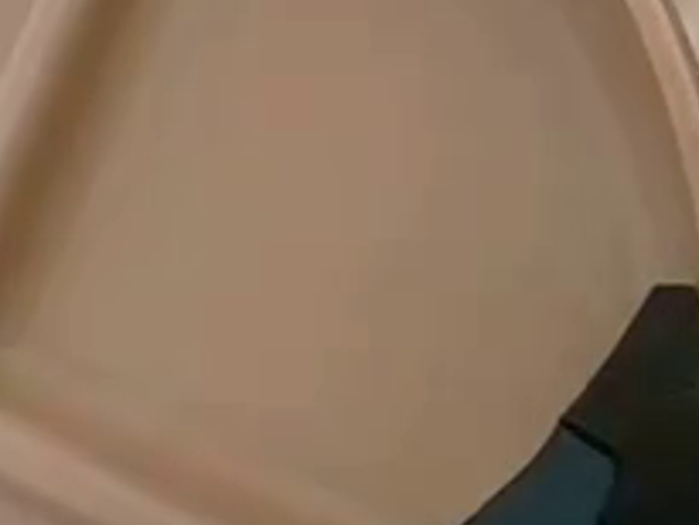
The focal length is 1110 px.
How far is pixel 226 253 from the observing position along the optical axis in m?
0.128

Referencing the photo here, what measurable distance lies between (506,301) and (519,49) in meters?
0.027

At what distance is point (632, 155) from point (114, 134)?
59 mm

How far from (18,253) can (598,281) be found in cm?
6.6

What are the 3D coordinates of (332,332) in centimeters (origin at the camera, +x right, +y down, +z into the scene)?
(-0.1, 0.7, 12.5)

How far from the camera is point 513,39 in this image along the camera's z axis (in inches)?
4.61

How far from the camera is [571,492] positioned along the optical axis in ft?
0.216

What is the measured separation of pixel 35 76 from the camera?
0.431 feet

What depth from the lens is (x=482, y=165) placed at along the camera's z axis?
119 mm

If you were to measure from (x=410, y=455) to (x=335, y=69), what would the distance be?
0.140 feet

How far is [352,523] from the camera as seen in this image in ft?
0.404

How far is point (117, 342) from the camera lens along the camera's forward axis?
13.2cm

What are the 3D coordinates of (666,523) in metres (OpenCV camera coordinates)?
(0.018, 0.015, 0.061)

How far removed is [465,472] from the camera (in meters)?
0.120

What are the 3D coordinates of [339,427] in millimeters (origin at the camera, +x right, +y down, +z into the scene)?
(0, 18, 124)

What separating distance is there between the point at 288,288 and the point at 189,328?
0.012 meters

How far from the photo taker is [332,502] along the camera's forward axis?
124 millimetres

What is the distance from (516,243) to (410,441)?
0.078 feet
